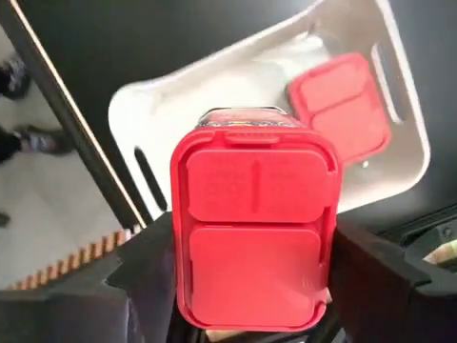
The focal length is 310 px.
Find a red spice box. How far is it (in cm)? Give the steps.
Pixel: (255, 229)
Edge pixels: (172, 220), (335, 220)
Apparent size = 335 − 172 = 163 px
True size ≈ 4.7 cm
Depth = focal length × true size ÷ apparent size = 310 × 4.7 ÷ 163 = 8.9 cm
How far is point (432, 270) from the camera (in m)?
0.07
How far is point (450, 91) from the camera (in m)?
0.26
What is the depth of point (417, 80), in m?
0.26
